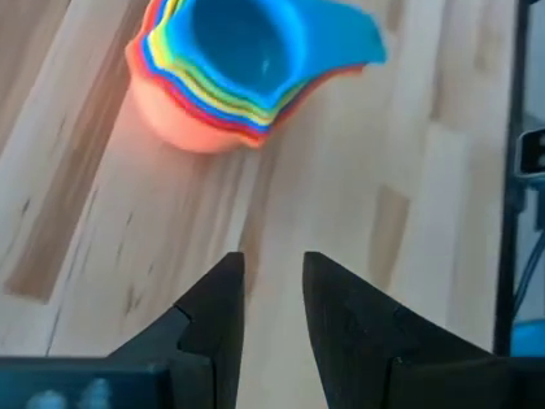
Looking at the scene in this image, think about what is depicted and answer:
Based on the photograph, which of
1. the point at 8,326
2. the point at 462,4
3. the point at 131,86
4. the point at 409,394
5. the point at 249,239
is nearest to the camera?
the point at 409,394

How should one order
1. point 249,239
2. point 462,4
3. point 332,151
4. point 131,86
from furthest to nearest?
1. point 462,4
2. point 332,151
3. point 249,239
4. point 131,86

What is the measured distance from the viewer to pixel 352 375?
74mm

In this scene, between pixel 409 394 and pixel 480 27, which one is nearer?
pixel 409 394

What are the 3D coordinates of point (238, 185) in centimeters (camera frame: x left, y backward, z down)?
(2.1, -25.2, -1.2)

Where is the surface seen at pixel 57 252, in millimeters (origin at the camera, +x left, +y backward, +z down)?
(105, -198, 24)

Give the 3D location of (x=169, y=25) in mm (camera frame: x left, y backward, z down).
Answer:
(43, -171, -75)

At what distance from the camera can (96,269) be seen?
20.6 centimetres

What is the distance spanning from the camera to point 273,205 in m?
0.262

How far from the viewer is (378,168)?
30.9cm

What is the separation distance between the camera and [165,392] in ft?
0.116

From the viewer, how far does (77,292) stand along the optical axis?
0.200 meters

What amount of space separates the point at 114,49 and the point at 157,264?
0.397 feet

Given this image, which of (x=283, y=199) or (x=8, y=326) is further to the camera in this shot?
(x=283, y=199)

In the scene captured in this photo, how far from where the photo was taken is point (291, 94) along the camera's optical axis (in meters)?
0.198

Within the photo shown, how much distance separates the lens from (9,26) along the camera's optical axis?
7.91 inches

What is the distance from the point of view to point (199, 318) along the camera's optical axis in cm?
6.9

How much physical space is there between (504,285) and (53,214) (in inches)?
13.43

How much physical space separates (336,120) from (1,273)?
8.76 inches

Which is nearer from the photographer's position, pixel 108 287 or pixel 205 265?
pixel 108 287

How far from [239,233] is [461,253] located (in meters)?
0.191

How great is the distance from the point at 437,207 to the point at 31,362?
33.4cm
